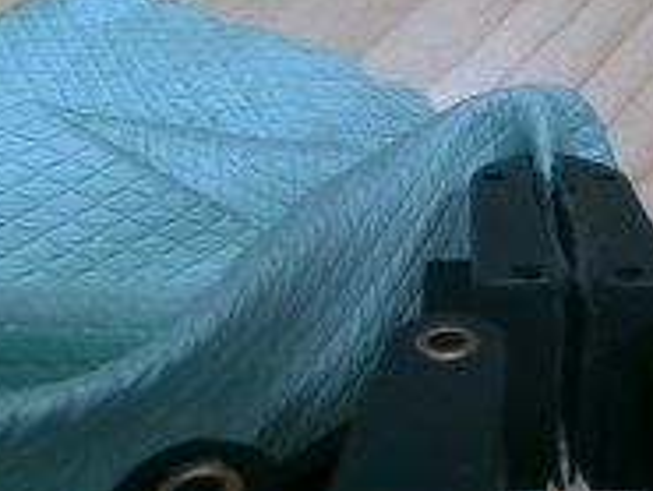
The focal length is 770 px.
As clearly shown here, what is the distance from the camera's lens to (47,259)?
0.330ft

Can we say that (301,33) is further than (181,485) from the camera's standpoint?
Yes

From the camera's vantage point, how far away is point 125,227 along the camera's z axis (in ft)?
0.332

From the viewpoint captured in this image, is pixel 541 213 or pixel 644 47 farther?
pixel 644 47

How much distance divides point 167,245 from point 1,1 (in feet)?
0.234

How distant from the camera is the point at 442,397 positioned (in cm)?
6.3

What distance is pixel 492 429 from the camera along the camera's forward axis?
0.193 ft

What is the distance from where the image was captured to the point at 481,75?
13.1 centimetres

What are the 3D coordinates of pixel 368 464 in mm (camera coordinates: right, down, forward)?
(3, 16, 57)

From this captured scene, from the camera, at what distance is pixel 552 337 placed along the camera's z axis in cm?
7.4

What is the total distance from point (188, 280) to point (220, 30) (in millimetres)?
48

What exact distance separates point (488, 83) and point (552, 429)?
74 millimetres

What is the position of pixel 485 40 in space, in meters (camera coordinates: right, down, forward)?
(0.029, -0.037, 0.135)

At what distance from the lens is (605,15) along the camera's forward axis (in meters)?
0.136

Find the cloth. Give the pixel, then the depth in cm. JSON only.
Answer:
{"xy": [75, 266], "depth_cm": 10.1}

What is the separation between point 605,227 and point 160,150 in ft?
0.193

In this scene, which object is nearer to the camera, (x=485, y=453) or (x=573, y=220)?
(x=485, y=453)

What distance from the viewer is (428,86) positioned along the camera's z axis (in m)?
0.131
